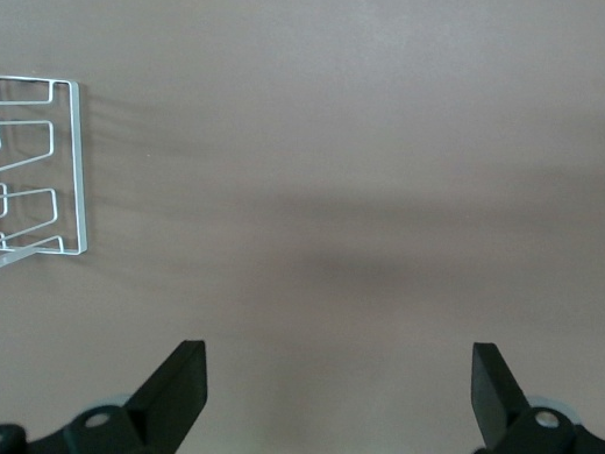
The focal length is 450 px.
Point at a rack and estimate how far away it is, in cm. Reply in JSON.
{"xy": [47, 170], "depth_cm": 58.7}
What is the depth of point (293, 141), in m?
0.57
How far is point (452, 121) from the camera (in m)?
0.56
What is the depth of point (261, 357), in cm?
62.7
